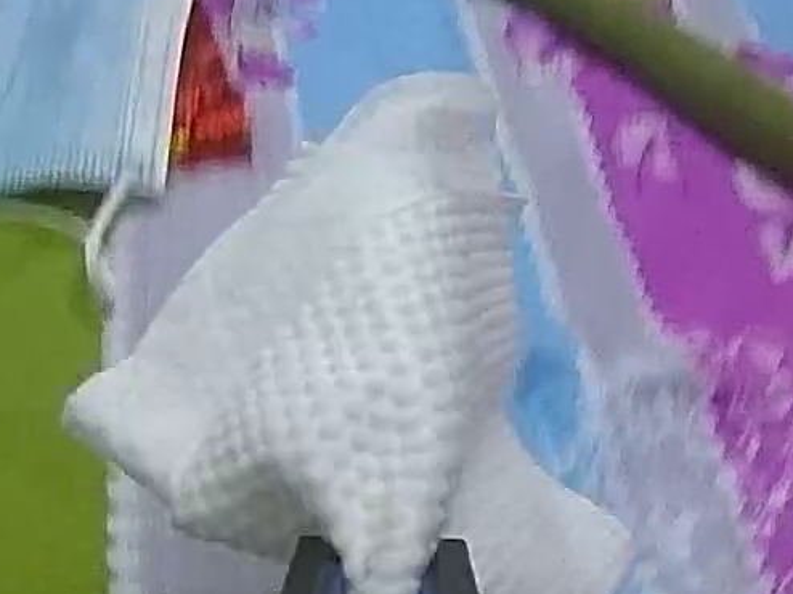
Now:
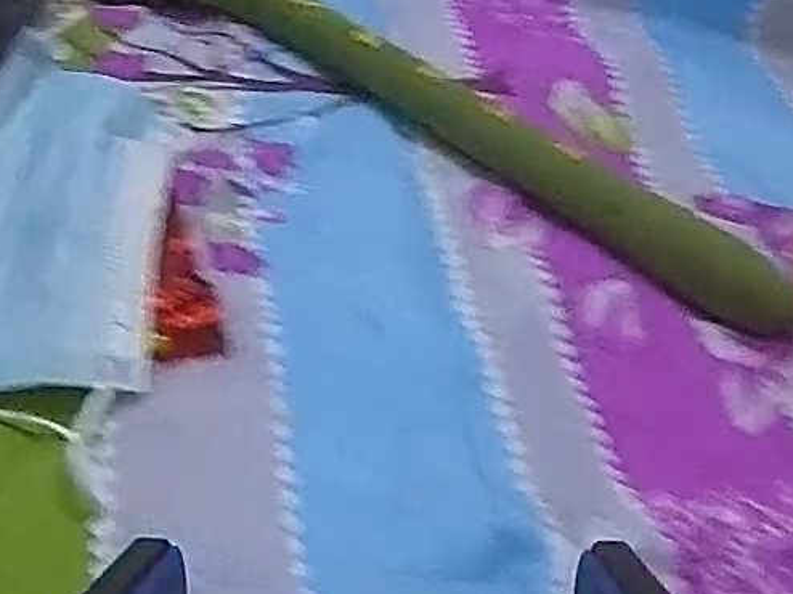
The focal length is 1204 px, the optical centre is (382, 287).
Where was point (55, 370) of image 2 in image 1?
[72, 168]
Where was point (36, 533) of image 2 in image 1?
[43, 332]
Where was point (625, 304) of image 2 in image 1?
[660, 144]
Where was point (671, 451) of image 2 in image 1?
[707, 290]
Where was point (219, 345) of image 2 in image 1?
[243, 153]
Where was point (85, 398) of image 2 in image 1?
[102, 200]
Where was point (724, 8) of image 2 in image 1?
out of view
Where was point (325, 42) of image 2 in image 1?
out of view
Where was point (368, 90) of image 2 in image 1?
out of view
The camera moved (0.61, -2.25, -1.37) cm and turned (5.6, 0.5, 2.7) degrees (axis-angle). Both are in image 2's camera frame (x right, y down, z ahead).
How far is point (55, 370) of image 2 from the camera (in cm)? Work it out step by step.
Match in image 1: (72, 168)
Lens distortion: too large to triangulate
Depth ≈ 36.9 cm
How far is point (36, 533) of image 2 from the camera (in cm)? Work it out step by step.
Match in image 1: (43, 332)
Lens distortion: too large to triangulate
Depth ≈ 32.5 cm
